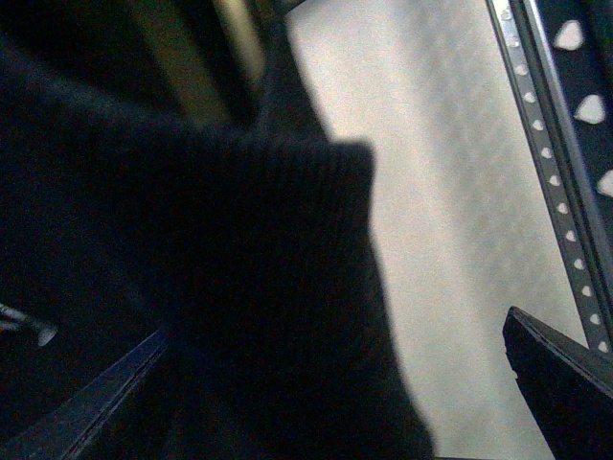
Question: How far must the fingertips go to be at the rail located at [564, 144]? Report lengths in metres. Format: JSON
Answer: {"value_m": 0.254}

